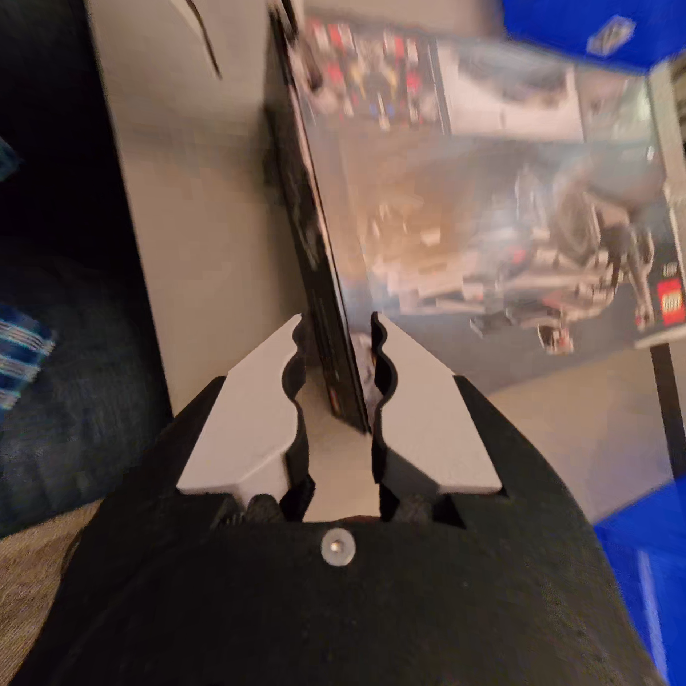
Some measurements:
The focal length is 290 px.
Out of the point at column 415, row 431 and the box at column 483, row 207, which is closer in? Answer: the point at column 415, row 431
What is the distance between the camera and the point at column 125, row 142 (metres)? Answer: 0.202 m
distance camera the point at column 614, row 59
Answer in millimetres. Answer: 388 mm
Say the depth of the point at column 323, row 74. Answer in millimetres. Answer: 183 mm
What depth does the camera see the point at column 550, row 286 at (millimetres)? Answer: 241 mm
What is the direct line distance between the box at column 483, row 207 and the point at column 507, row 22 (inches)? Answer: 11.4 in
